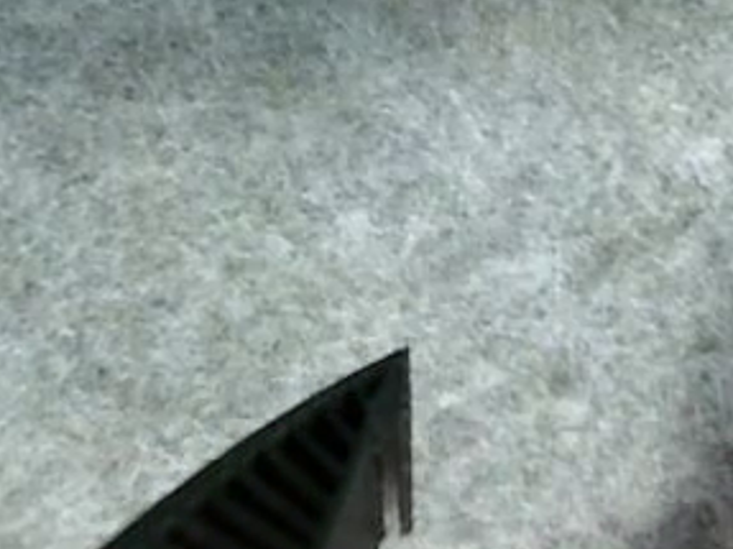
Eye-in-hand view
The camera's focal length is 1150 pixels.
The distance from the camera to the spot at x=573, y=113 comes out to 17.2 cm.
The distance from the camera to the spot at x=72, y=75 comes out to 16.2 cm.
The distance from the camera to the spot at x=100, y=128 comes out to 16.3 cm.
